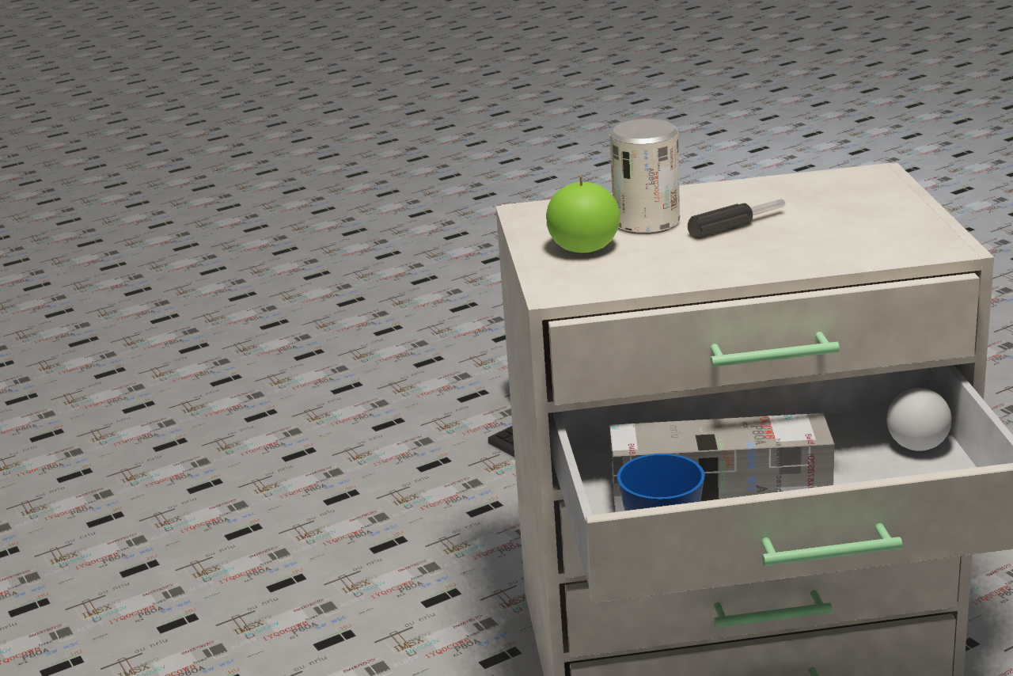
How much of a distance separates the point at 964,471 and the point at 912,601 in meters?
0.345

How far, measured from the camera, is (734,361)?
157.9cm

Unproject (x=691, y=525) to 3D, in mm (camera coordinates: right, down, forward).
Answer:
(171, 173, 1462)

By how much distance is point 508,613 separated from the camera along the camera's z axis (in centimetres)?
204.2

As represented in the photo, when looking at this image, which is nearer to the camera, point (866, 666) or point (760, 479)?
point (760, 479)

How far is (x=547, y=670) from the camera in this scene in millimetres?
1862

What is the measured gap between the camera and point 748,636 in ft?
5.867

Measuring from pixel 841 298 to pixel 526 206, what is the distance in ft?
1.335

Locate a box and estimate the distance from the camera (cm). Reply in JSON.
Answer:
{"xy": [735, 452], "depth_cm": 158.5}

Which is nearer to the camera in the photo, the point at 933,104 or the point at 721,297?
the point at 721,297

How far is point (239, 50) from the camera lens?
15.002ft

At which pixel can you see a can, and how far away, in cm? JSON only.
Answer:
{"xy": [646, 175], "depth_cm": 169.9}

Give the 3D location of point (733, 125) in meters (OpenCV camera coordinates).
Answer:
(0.528, -0.495, 3.689)

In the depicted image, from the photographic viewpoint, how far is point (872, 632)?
1.792 metres

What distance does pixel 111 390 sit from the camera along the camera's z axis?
105.71 inches

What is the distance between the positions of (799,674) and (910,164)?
1829mm

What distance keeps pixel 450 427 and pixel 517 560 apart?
1.289 ft

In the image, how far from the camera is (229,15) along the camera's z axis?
16.230 feet

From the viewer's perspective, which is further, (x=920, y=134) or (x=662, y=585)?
(x=920, y=134)
